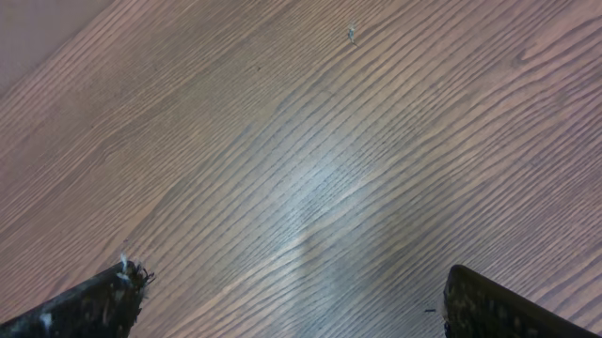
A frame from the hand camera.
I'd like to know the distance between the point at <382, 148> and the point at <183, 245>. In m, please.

approximately 0.224 metres

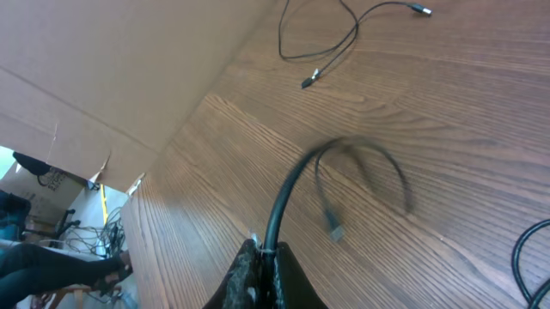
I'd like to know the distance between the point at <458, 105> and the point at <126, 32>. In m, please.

approximately 0.689 metres

